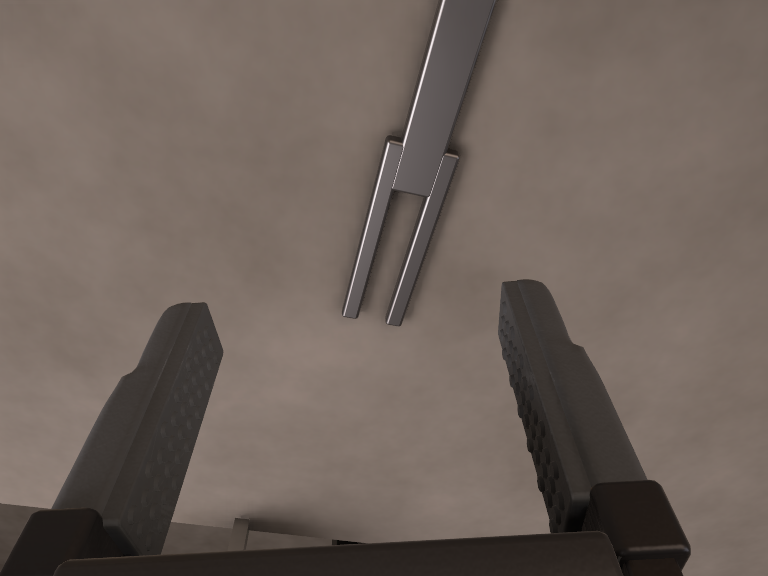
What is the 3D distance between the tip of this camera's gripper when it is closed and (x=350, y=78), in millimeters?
145

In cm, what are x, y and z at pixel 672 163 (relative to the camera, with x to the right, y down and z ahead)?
(14.1, -6.1, 26.2)

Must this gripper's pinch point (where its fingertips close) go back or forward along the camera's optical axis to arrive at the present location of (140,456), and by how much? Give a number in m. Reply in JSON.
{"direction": "back", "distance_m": 0.038}

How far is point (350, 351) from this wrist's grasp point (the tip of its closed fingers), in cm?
20.9

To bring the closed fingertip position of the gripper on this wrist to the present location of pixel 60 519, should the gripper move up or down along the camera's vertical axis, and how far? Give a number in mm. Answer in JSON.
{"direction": "down", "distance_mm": 27}

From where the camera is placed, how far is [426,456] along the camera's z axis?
404 millimetres

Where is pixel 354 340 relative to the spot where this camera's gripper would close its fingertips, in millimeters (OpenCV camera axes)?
(-12, 25, 201)

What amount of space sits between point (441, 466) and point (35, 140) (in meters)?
0.33

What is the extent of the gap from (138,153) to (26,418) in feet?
0.77

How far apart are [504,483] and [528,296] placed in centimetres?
35.2

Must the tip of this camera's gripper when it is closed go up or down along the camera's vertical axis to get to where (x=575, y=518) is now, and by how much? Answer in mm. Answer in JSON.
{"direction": "down", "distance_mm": 29}

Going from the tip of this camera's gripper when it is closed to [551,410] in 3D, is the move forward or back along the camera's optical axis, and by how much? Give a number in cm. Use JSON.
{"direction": "back", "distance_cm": 3.7}

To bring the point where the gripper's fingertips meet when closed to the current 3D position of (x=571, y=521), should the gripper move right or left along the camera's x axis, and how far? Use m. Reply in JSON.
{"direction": "right", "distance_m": 0.036}

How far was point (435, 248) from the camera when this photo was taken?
0.29m

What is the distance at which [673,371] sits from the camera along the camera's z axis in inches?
13.84

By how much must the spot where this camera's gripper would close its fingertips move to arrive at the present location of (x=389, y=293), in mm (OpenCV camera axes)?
(10, -4, 179)

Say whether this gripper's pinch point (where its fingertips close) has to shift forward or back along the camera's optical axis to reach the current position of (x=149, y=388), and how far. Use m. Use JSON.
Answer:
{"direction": "back", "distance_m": 0.027}

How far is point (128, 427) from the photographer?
0.10m

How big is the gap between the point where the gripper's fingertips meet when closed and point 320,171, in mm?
149

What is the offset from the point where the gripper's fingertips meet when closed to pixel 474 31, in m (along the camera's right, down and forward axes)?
(0.043, -0.111, 0.087)
